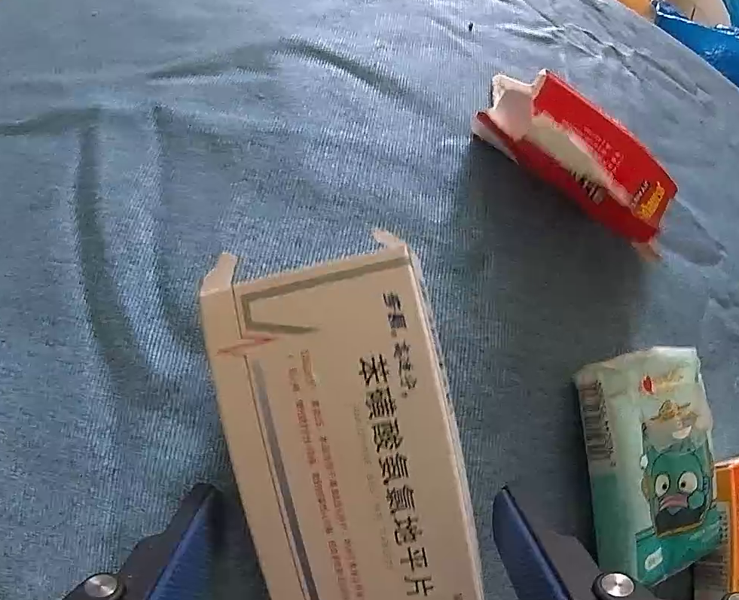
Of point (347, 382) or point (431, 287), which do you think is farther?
point (431, 287)

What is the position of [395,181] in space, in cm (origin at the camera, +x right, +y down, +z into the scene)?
(0.9, -4.3, 16.2)

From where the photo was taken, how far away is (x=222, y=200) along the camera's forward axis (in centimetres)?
14.6

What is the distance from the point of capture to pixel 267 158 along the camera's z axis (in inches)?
6.13

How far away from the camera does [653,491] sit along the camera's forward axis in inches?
4.68

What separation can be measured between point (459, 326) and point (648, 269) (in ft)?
0.327

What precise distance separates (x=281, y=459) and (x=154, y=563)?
0.035 meters

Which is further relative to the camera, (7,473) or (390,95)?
(390,95)

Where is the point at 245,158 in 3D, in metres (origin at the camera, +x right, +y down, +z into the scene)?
(-0.043, -0.051, 0.154)

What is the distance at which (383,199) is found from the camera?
0.158 metres

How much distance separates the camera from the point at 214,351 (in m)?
0.098

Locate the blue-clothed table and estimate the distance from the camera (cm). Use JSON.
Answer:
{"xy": [61, 208], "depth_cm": 13.5}

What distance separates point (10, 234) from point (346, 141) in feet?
0.415

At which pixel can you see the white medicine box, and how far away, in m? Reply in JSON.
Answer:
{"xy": [355, 471], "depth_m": 0.091}

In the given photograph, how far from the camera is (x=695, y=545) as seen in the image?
0.115 meters

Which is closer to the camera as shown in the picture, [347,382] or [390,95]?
[347,382]

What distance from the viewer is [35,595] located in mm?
89

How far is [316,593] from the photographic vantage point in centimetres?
8.7

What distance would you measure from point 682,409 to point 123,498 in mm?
180
